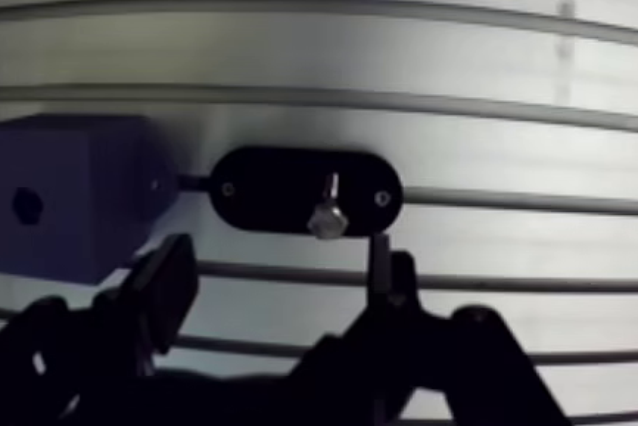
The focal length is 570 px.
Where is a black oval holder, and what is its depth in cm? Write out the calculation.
Pixel: (267, 182)
Opposite edges: (300, 233), (304, 149)
Apparent span = sqrt((304 - 300)**2 + (233 - 149)**2) = 84 px
Physical span ~ 4.4 cm
Depth = focal length * physical span / apparent span = 570 * 4.4 / 84 = 29.9 cm
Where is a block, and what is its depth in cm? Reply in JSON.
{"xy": [71, 173], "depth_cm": 23.0}
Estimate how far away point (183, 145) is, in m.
0.30
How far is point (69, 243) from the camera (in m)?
0.24
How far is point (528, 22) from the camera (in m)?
0.29
